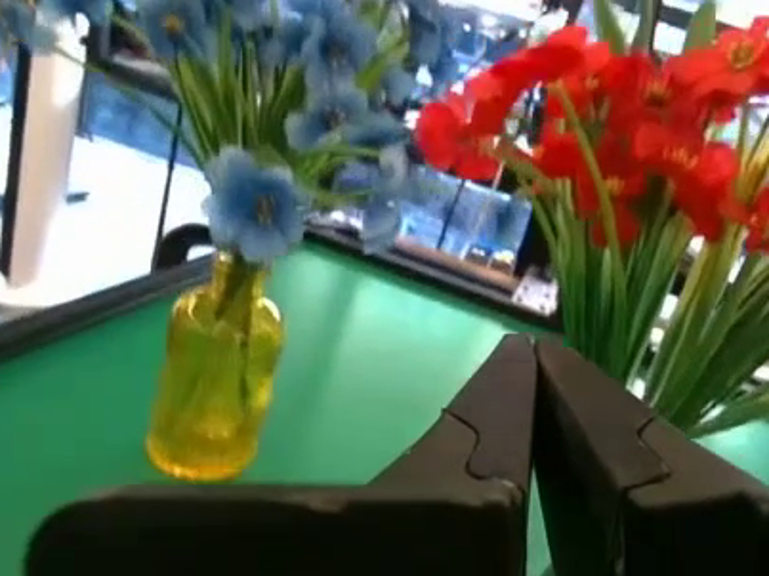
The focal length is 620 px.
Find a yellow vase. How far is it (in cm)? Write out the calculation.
Location: (228, 330)
Edges: (167, 358), (271, 379)
Apparent size = √((271 − 167)² + (379 − 358)²) = 106 px
Physical size ≈ 5.9 cm
Distance = focal length × physical size ÷ apparent size = 620 × 5.9 ÷ 106 = 34.5 cm
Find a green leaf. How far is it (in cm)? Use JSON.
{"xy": [703, 27], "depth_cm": 20.1}
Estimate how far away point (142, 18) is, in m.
0.28
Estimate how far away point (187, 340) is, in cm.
34.3
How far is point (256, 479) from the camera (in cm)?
38.6
